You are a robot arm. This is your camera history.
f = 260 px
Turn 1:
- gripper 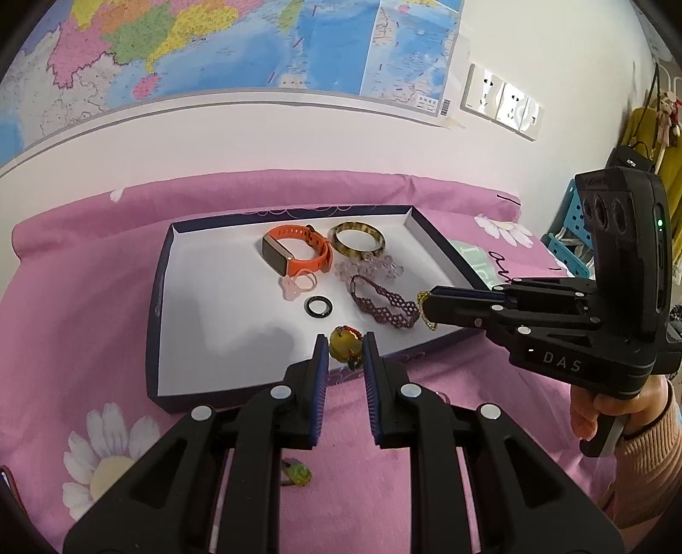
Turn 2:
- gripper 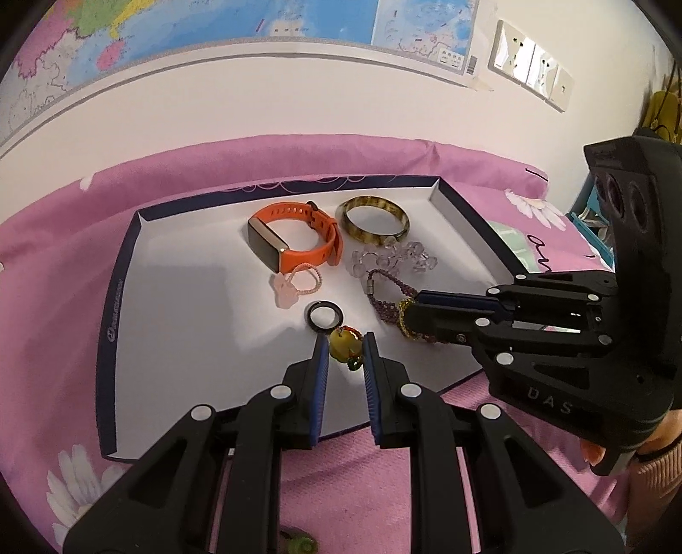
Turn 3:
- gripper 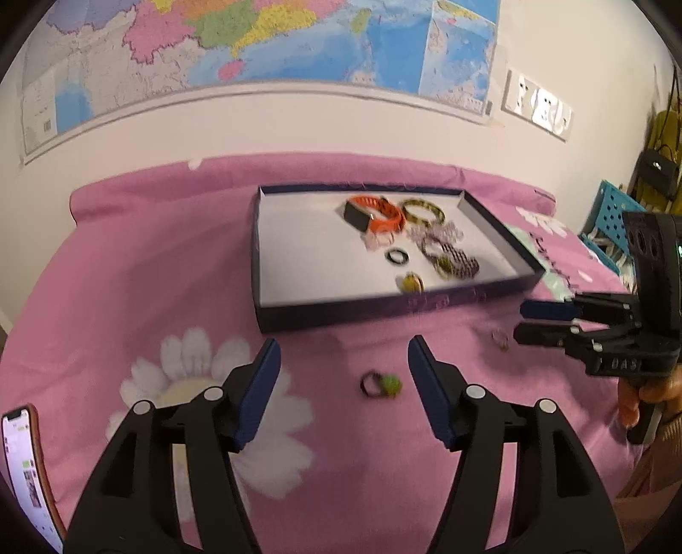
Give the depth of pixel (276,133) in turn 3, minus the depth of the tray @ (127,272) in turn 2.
7.6 inches
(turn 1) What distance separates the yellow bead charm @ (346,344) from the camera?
approx. 4.7 inches
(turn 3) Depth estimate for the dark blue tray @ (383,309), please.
approx. 7.4 inches
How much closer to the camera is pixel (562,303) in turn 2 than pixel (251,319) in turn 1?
3.8 inches
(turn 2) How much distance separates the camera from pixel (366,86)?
approx. 9.3 inches
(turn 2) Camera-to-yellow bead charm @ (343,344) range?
approx. 4.7 inches
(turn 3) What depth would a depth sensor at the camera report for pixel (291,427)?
approx. 5.2 inches
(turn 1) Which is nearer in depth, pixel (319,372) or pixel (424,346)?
pixel (319,372)
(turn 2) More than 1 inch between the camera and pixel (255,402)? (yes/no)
yes
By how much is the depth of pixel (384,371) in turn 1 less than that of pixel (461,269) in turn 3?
6.4 inches
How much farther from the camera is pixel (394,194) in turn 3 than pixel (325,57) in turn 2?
5.3 inches
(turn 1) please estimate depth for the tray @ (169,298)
approx. 7.6 inches
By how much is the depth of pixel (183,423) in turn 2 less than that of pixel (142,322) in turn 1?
4.5 inches
